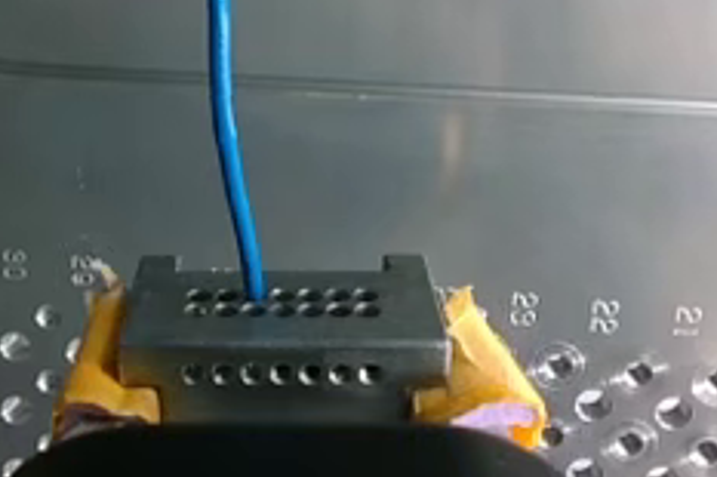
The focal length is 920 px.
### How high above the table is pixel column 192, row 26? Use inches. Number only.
0.0

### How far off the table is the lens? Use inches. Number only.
9.2

